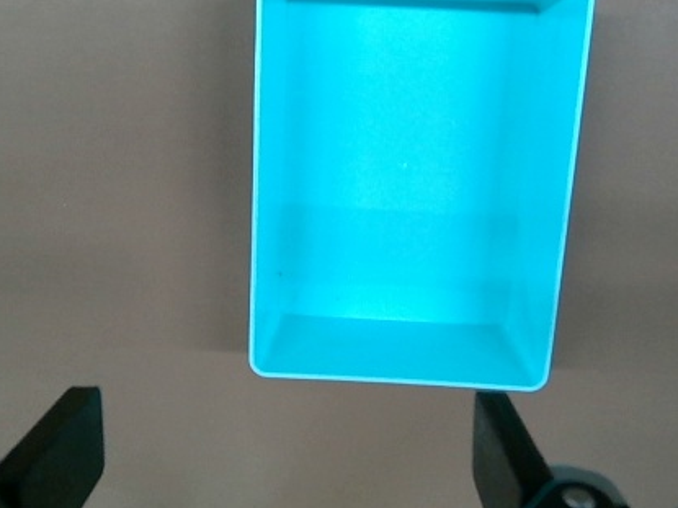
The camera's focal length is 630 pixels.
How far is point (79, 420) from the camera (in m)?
0.136
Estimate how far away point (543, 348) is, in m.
0.496
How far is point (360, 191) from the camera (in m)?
0.568
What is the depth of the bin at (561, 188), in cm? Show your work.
Actual size ≈ 23.9 cm
Opposite edges: (253, 170), (573, 186)
Apparent size = √((573 - 253)² + (186 - 170)²) = 320 px
Depth = focal length · actual size / apparent size = 630 · 23.9 / 320 = 47.1 cm
